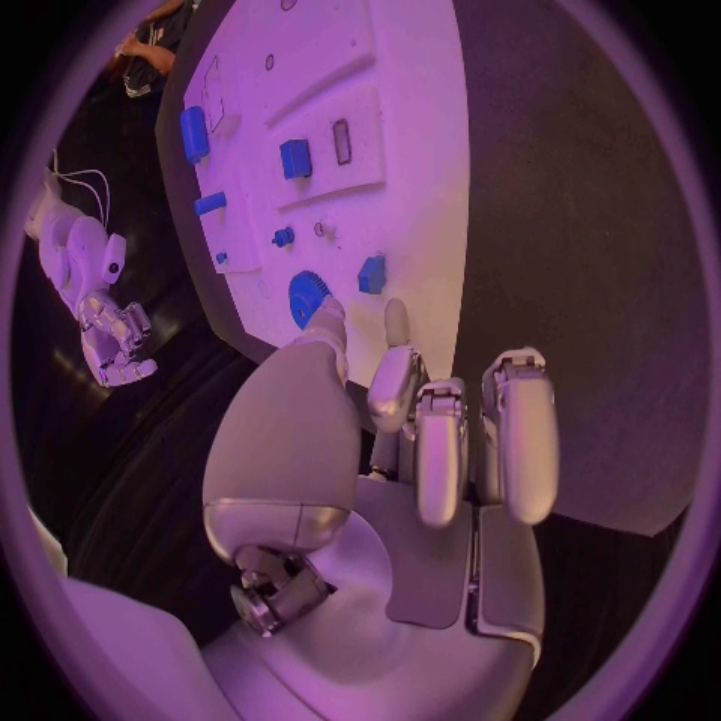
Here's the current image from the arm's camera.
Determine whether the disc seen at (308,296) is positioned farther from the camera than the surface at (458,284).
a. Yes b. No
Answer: a. Yes
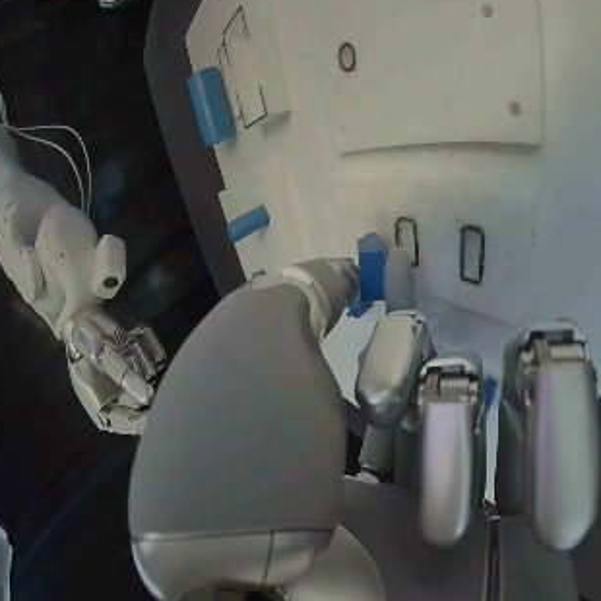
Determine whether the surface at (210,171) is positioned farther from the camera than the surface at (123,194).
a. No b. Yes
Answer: a. No
